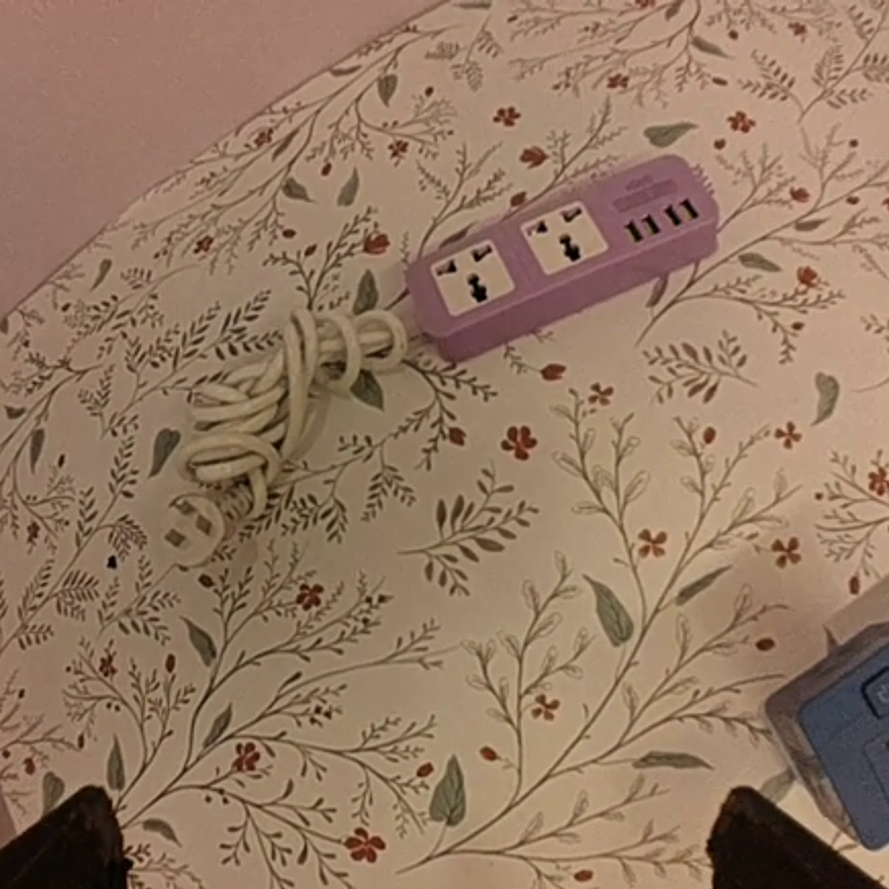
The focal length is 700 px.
1. A list of the two items meant to run from left to right was accidentally written right to left. Which item heads that mistaken list, the blue cube socket at x=883, y=726 or the purple power strip at x=644, y=223?
The blue cube socket
2. From the viewpoint of someone looking back toward the camera, is the blue cube socket at x=883, y=726 on their left or right?
Left
